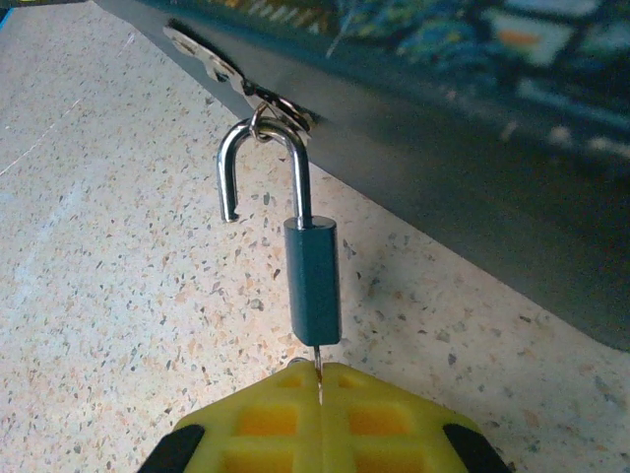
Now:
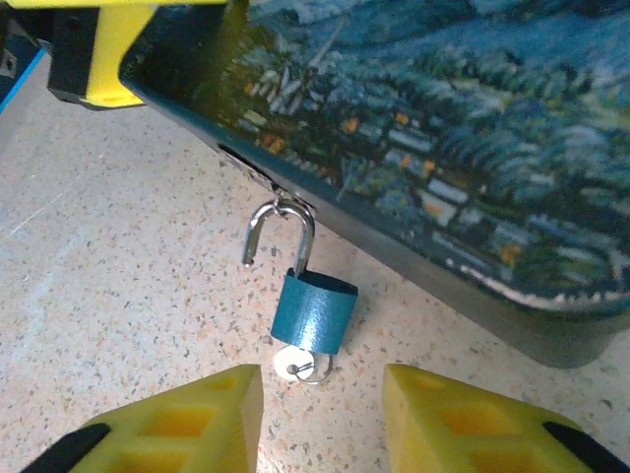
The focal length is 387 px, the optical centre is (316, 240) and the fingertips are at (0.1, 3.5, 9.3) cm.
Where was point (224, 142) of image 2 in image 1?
[172, 13]
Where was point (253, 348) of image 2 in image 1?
[240, 314]
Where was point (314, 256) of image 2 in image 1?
[316, 203]
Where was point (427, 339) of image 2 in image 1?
[461, 304]
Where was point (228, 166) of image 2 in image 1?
[216, 103]
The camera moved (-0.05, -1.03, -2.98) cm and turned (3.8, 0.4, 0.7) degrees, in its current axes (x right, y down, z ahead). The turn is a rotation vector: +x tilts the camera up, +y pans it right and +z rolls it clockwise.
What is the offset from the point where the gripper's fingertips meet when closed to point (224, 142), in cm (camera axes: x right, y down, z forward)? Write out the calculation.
Same point in image 1: (172, 13)
Lens distortion: small
Without the rotation = (172, 13) rotated by (-3.8, -0.4, -0.7) degrees = (172, 47)
Shift in y = 47 − 142 = -95 px
Pixels from centre = 47 − 240 = -193 px
Depth = (focal length × move down − pixels from centre × move ahead) ÷ shift = (387 × (-1.03) − (-193) × (-2.98)) ÷ (-95) = (-398.61 − 575.14) ÷ (-95) = -973.75 ÷ (-95) = 10.2 cm
Right of the camera = (x − centre x) × depth ÷ focal length = (224 − 316) × 10.2 ÷ 387 = -2.4 cm
Down from the camera = (y − centre y) × depth ÷ focal length = (142 − 240) × 10.2 ÷ 387 = -2.6 cm
Offset = (right, down, depth) − fingertips = (-2.4, -2.6, 10.2) − (0.1, 3.5, 9.3) = (-2.5, -6.1, 0.9) cm
Would closing now pinch that exact spot? no
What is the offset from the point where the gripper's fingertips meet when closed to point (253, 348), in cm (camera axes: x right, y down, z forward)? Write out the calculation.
Same point in image 1: (240, 314)
Lens distortion: small
Without the rotation = (240, 314) rotated by (-3.8, -0.4, -0.7) degrees = (237, 342)
Shift in x = 237 − 253 = -16 px
Pixels from centre = 237 − 316 = -79 px
Depth = (focal length × move right − pixels from centre × move ahead) ÷ shift = (387 × (-0.05) − (-79) × (-2.98)) ÷ (-16) = (-19.35 − 235.42) ÷ (-16) = -254.77 ÷ (-16) = 15.9 cm
Right of the camera = (x − centre x) × depth ÷ focal length = (253 − 316) × 15.9 ÷ 387 = -2.6 cm
Down from the camera = (y − centre y) × depth ÷ focal length = (348 − 240) × 15.9 ÷ 387 = 4.4 cm
Offset = (right, down, depth) − fingertips = (-2.6, 4.4, 15.9) − (0.1, 3.5, 9.3) = (-2.7, 0.9, 6.6) cm
Would closing now pinch that exact spot? no
